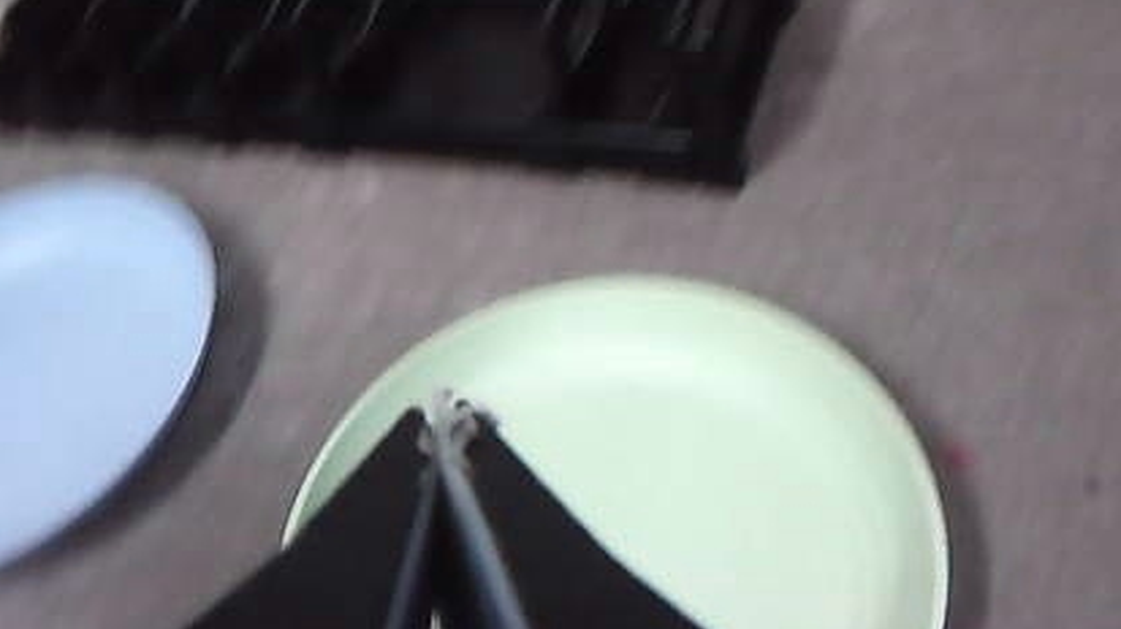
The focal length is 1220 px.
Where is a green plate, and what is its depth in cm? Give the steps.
Location: (717, 440)
Edges: (382, 378), (946, 537)
Size in the image = √((946 - 382)² + (537 - 378)²) = 586 px
Physical size ≈ 19.4 cm
Distance = focal length · physical size / size in the image = 1220 · 19.4 / 586 = 40.4 cm
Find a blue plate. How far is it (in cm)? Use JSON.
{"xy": [12, 359], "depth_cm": 52.7}
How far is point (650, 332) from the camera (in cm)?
42.7
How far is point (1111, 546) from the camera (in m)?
0.345
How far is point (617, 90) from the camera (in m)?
0.528
